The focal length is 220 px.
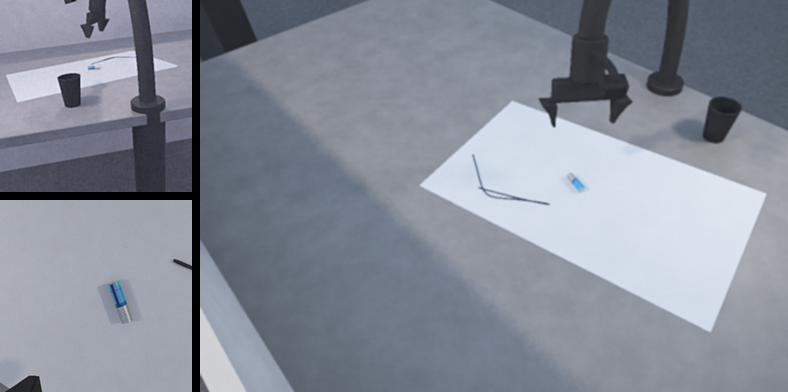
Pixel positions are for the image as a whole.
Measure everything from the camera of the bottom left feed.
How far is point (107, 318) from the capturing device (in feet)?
0.879

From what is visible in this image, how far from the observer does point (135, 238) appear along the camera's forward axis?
0.248 m

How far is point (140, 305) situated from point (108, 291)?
4.3cm

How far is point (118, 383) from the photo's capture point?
11.20 inches

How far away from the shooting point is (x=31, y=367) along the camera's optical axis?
28.3 centimetres

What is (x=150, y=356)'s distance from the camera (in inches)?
10.87

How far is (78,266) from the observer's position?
0.841 ft

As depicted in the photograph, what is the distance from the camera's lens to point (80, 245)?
25.2 centimetres

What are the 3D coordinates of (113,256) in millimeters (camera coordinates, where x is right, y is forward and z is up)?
(21, 253, 46)

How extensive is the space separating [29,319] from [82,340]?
70 millimetres

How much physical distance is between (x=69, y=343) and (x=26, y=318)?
0.198 feet

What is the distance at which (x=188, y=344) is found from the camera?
10.69 inches

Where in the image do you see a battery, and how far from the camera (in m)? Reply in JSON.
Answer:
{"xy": [120, 302], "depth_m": 0.249}

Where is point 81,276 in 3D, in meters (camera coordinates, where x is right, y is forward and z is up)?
(-0.017, 0.259, 0.022)

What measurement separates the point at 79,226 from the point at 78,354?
15.6 cm
